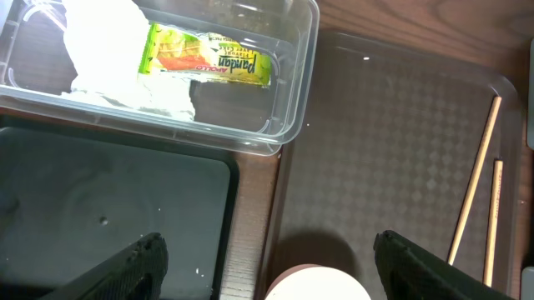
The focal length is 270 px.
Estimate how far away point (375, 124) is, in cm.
33.6
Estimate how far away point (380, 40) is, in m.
0.348
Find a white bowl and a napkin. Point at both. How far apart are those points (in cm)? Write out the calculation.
White bowl: pixel (317, 286), depth: about 27.0 cm
Napkin: pixel (109, 50), depth: about 27.1 cm
Difference in the image plane: about 31.6 cm
Depth difference = 27.1 - 27.0 = 0.1 cm
Straight-line distance = sqrt(difference in the image plane^2 + depth difference^2) = sqrt(31.6^2 + 0.1^2) = 31.6 cm
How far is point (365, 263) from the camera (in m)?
0.316
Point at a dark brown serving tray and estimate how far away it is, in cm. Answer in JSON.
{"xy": [384, 150], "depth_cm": 33.4}
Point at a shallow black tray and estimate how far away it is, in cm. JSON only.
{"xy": [109, 200], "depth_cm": 29.1}
